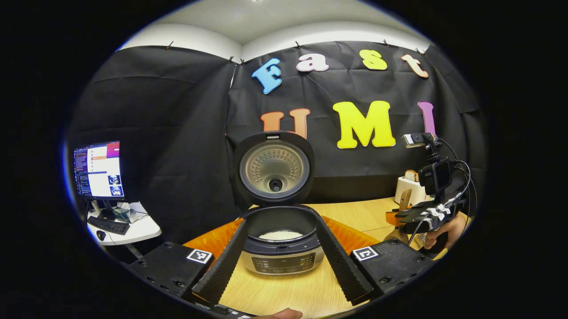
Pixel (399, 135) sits 539 millimetres from the camera.
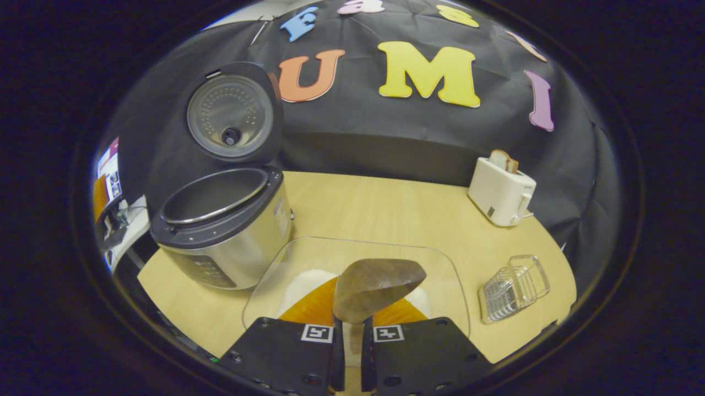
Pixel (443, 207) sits 505 millimetres from the camera.
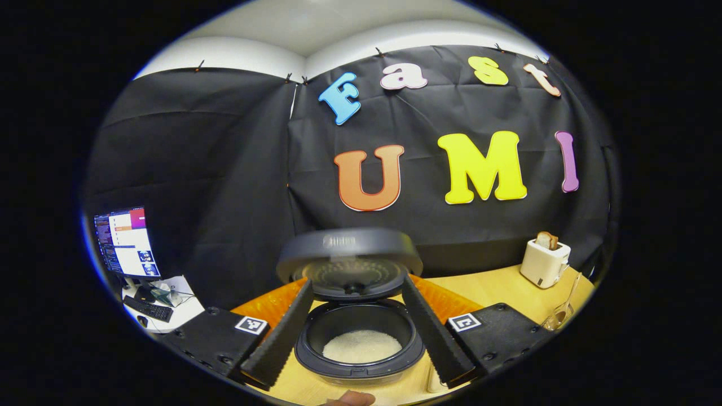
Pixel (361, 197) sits 730 millimetres from the camera.
